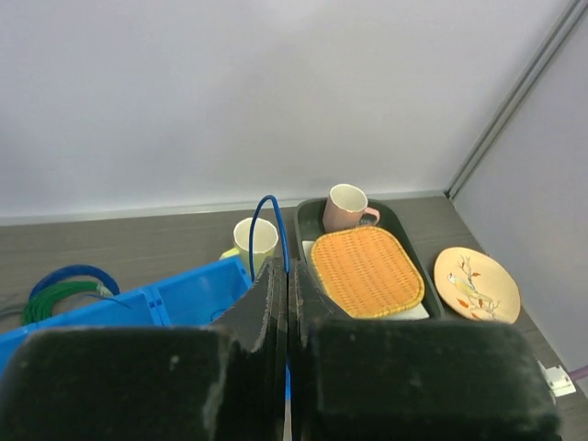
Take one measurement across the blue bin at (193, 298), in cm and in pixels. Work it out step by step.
Actual size: about 14.6 cm
Edges: (159, 311), (249, 279)
Size in pixels = sqrt((249 - 159)^2 + (311 - 279)^2) = 96 px
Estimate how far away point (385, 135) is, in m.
0.84
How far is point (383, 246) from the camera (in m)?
0.75
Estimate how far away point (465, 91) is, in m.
0.80
